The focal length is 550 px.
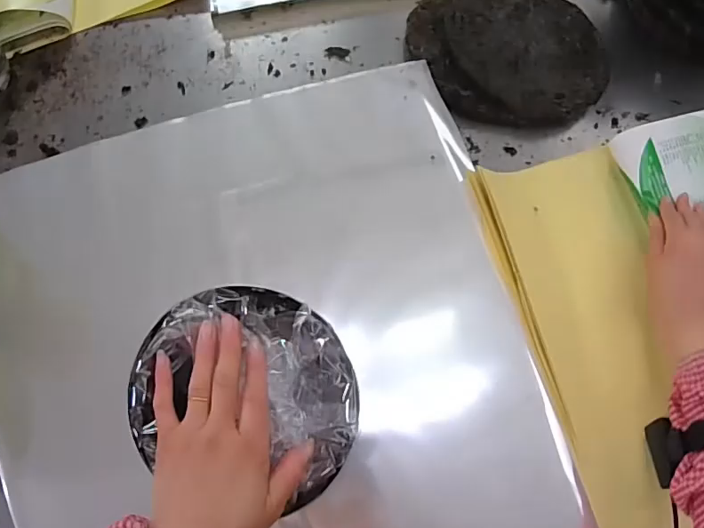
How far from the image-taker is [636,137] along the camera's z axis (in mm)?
520

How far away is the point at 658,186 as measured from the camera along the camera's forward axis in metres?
0.504

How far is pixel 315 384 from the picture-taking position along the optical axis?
1.308 feet

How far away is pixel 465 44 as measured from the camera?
1.816 ft

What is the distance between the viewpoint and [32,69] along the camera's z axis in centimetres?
55.4

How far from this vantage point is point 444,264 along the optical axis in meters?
0.486

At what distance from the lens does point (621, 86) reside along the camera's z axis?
1.984 feet

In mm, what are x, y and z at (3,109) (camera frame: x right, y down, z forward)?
(-423, -173, 541)

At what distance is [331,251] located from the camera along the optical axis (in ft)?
1.589

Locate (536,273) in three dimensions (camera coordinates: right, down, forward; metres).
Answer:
(0.176, 0.010, 0.506)

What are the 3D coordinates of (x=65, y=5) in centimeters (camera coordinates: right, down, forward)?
(-36.6, -30.8, 55.7)

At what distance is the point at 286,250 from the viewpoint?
1.593ft
